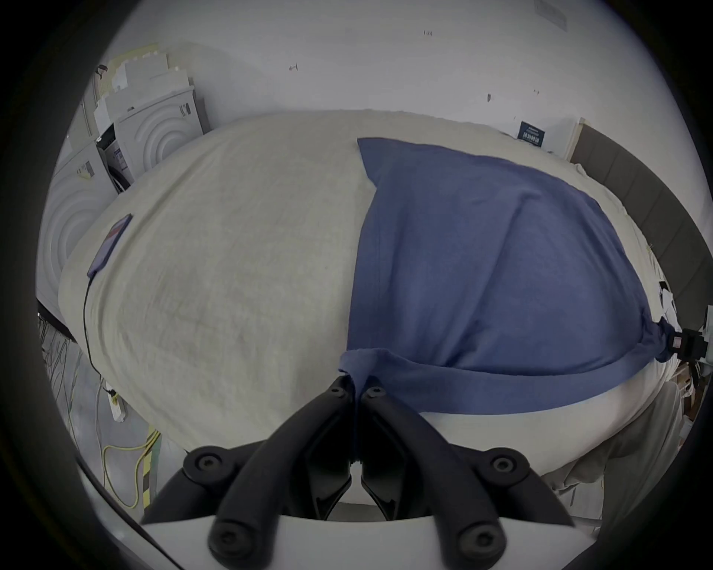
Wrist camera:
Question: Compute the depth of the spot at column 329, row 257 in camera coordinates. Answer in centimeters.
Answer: Somewhere near 17.9 centimeters.

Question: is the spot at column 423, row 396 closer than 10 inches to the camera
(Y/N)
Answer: Y

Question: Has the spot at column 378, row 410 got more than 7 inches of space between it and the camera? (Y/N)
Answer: N

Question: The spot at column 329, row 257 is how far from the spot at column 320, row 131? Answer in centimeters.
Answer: Just about 44.0 centimeters.

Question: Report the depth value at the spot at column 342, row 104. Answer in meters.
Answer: It's about 0.803 meters away.

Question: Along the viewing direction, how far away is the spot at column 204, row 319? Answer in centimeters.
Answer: Around 14.3 centimeters.

